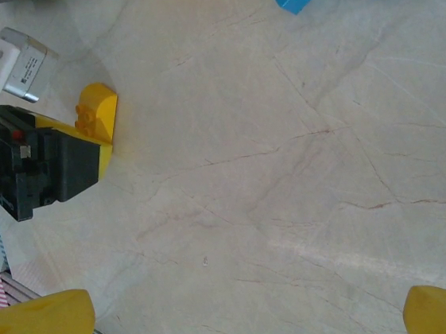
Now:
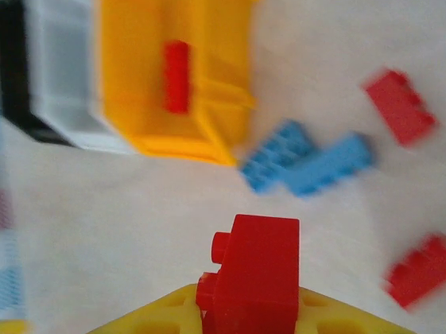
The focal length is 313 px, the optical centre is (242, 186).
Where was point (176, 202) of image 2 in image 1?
[161, 62]
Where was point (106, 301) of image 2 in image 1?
[83, 214]
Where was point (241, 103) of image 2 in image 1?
out of view
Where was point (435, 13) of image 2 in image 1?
out of view
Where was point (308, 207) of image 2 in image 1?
[367, 25]
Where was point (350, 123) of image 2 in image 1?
out of view
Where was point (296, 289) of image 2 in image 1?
on the gripper
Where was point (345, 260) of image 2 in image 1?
[424, 104]
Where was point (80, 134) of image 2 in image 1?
out of view
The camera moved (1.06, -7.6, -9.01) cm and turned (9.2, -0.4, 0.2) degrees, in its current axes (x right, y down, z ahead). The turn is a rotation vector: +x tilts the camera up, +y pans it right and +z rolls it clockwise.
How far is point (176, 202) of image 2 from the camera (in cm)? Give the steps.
In image 1: (161, 62)
Lens distortion: small
Corrected for the turn = (161, 62) rotated by (-9.2, 0.4, -0.2) degrees = (167, 118)
Parallax in y = 118 - 202 = -84 px
Pixels from centre = 118 - 186 = -68 px
Depth = (focal length × move down - pixels from centre × move ahead) / parallax = (313 × (-7.6) - (-68) × (-9.01)) / (-84) = (-2378.8 - 612.68) / (-84) = -2991.48 / (-84) = 35.6 cm
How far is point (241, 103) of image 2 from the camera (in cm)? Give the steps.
In image 1: out of view, so can't triangulate
Depth by eye ≈ 25.9 cm
